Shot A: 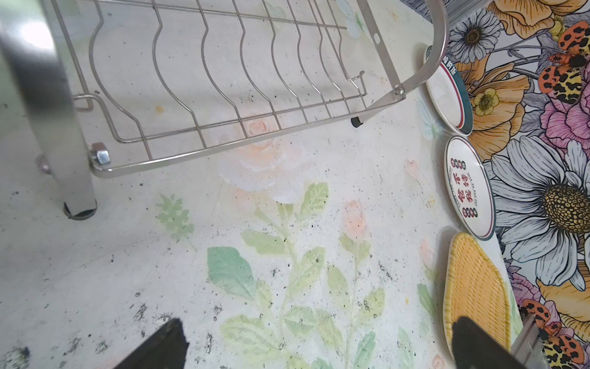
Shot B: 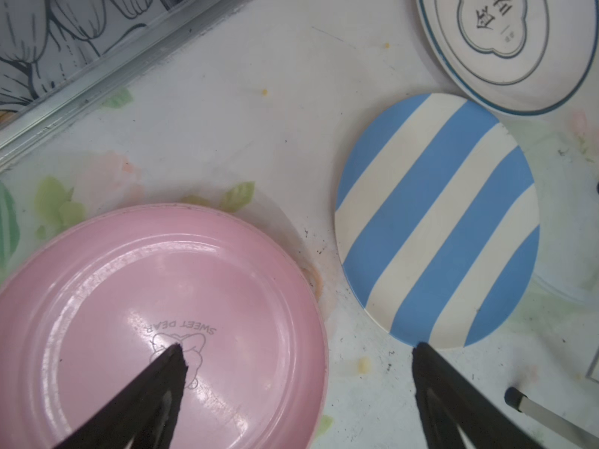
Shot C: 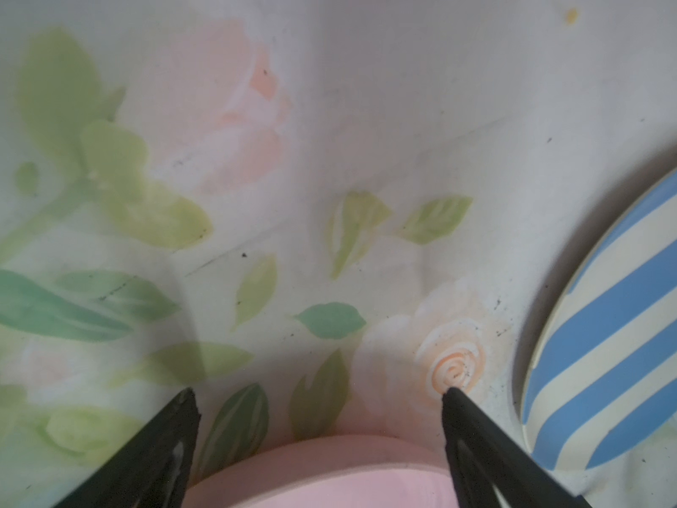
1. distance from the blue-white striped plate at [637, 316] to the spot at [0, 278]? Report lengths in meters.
~0.29m
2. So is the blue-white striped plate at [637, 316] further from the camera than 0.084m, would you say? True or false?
True
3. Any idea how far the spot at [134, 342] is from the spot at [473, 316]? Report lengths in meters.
~0.13m
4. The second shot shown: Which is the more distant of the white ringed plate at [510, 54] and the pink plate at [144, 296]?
The white ringed plate
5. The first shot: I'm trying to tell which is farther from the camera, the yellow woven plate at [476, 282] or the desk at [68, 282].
The yellow woven plate
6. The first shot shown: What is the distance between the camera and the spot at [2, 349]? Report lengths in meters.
~0.16m
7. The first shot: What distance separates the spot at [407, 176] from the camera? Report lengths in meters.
~0.43m
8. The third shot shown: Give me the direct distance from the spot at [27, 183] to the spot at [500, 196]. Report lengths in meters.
~0.15m
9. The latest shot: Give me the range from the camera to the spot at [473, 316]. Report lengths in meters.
~0.13m
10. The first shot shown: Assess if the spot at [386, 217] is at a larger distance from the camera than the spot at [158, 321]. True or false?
True
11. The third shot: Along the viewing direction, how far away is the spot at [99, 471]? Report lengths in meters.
~0.06m
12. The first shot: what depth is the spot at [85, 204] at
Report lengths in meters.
~0.17m
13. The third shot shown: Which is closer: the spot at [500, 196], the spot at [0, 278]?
The spot at [0, 278]
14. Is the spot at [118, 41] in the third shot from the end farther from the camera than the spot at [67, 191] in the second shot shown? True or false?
True
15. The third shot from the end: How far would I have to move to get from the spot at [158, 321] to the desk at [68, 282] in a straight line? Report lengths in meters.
~0.06m
